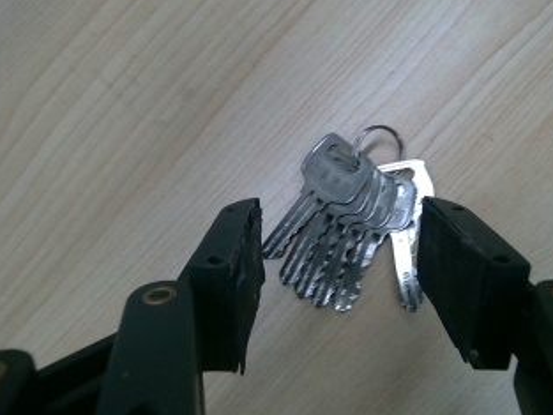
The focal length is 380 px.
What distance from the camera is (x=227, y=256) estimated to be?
0.074 m

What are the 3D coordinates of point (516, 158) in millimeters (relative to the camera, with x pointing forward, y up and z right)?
(128, 17, 84)

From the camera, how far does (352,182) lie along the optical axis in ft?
0.439

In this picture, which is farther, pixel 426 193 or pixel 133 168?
pixel 133 168

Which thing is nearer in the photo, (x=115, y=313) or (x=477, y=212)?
(x=477, y=212)

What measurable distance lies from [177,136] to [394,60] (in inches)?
3.52

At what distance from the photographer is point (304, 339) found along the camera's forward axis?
13.7 cm

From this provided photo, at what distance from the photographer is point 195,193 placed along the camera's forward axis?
0.498 feet

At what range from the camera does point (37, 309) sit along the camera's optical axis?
160 millimetres

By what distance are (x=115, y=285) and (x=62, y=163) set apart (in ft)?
0.186

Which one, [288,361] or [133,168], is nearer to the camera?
[288,361]

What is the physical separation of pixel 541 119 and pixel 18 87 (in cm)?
21.2

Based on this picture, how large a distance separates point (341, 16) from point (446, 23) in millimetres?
39

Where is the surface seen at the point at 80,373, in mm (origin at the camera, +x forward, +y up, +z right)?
(65, -28, -32)

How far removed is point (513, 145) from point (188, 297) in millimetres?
121

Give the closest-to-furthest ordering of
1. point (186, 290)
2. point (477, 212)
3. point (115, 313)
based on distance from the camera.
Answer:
point (186, 290) → point (477, 212) → point (115, 313)

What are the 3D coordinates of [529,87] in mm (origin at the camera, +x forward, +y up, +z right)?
(130, 43, 90)

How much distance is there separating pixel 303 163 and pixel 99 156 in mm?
85

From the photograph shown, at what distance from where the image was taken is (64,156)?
0.166 m

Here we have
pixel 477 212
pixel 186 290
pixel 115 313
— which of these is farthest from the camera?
pixel 115 313

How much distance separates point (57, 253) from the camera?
0.161m

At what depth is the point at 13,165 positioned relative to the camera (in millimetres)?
171

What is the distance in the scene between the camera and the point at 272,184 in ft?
0.478
